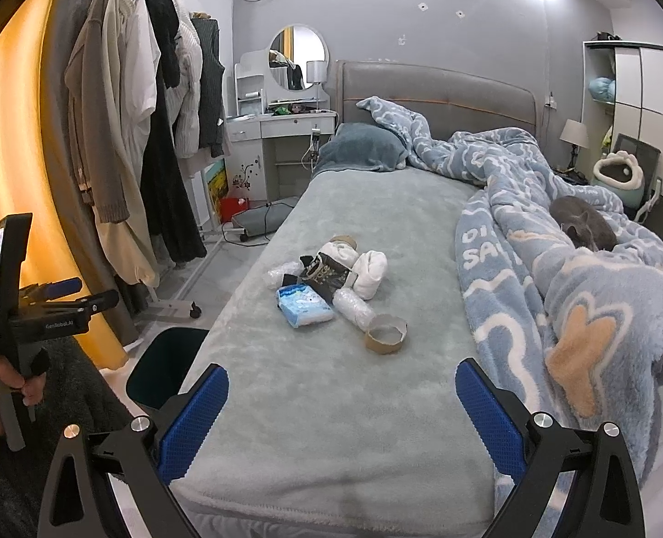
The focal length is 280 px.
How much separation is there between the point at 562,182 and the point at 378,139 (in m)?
0.794

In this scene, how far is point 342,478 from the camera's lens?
18.7 cm

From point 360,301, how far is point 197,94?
113.7 centimetres

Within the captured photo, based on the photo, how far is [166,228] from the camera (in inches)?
31.27

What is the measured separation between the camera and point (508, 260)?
1.245 feet

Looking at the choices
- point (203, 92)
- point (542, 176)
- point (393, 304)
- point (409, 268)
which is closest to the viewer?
point (393, 304)

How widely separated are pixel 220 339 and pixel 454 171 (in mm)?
1021

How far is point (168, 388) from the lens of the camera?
1.854 feet

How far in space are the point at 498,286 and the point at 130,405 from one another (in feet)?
3.370

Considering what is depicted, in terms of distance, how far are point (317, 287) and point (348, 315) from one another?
7.4cm

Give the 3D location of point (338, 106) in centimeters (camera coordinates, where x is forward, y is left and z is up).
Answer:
(163.0, -3.9, 106.7)

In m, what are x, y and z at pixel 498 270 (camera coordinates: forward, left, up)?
(0.366, -0.247, 0.000)

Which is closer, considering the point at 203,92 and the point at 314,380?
the point at 314,380

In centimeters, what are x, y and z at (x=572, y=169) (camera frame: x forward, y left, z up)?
(156.1, -195.4, 84.8)

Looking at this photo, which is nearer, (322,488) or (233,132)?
(322,488)

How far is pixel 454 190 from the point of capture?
0.875 metres

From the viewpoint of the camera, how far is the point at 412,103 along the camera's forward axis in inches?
61.45

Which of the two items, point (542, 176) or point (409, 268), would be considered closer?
point (409, 268)

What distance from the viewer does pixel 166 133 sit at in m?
0.657

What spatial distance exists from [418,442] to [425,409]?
0.038 meters

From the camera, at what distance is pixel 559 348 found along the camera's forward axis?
18.1cm

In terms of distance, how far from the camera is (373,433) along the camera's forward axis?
22.4 centimetres

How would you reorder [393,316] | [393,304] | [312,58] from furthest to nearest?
[312,58]
[393,304]
[393,316]
